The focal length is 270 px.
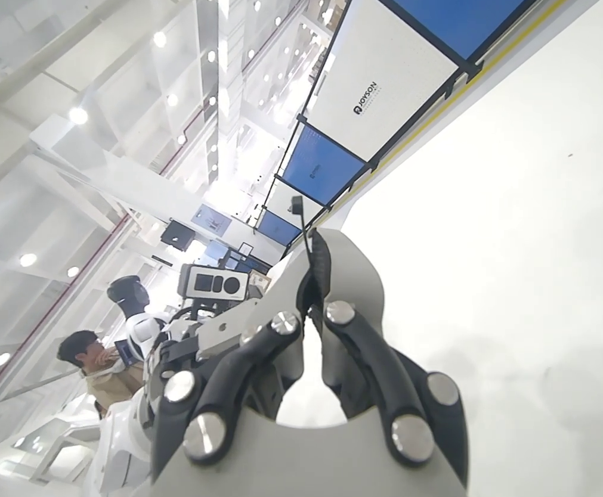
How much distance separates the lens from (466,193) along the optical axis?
0.293 metres

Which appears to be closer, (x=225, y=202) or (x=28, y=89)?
(x=28, y=89)

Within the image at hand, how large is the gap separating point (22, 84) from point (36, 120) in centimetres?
31.8

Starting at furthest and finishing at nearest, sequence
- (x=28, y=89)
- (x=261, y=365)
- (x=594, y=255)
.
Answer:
1. (x=28, y=89)
2. (x=594, y=255)
3. (x=261, y=365)

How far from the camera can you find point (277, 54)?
5.298 meters

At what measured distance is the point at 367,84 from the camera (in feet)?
7.061

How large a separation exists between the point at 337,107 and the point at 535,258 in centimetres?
266.3

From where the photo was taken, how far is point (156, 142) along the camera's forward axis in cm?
463.7

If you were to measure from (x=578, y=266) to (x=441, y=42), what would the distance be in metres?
2.099

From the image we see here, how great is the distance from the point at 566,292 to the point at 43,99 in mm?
4089

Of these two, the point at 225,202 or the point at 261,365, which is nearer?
the point at 261,365

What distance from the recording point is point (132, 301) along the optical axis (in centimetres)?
137.2

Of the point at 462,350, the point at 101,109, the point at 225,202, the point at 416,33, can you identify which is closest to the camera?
the point at 462,350

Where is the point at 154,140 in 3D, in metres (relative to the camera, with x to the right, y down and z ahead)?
(-2.289, -1.732, 4.569)

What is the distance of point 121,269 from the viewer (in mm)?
5139

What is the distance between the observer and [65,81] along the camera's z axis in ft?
9.762

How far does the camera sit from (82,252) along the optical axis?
457.4 centimetres

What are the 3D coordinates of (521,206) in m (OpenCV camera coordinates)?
(0.199, -0.038, 0.215)

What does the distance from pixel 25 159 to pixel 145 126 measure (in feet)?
4.972

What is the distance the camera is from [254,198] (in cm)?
569.8

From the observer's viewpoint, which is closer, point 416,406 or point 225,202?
point 416,406

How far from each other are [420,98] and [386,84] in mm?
293

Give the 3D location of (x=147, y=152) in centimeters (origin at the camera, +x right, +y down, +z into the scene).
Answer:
(-239.8, -153.9, 457.9)
